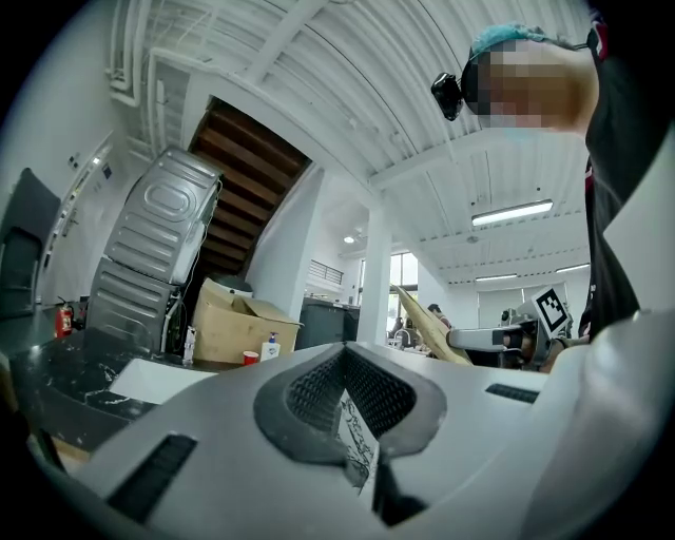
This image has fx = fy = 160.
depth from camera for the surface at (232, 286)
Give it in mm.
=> Around 1425 millimetres.
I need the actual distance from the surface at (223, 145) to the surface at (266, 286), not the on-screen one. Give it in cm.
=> That's roughly 158.0 centimetres.
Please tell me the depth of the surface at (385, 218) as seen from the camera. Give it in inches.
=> Maybe 76.3 inches.
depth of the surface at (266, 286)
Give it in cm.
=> I'd estimate 163.3 centimetres.
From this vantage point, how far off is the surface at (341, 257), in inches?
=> The depth is 200.2 inches.
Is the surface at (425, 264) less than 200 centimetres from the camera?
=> No
